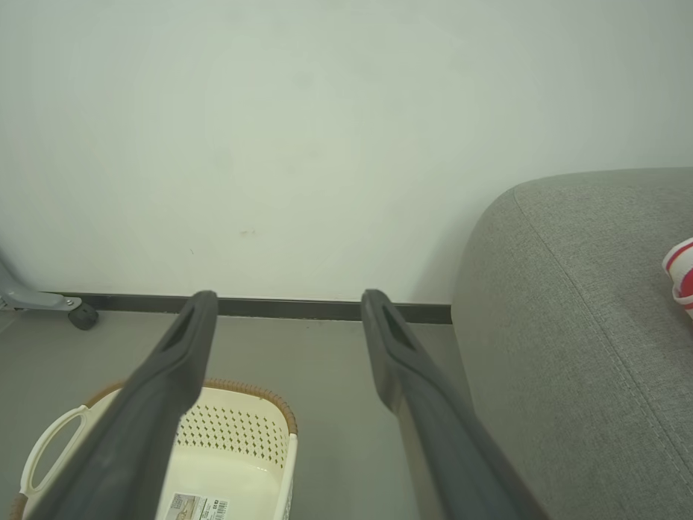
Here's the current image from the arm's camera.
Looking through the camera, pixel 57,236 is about 72 cm away.
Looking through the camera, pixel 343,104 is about 54 cm away.
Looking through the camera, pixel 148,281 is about 76 cm away.
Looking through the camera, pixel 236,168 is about 60 cm away.
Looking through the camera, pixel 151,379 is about 7 cm away.
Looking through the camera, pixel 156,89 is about 55 cm away.
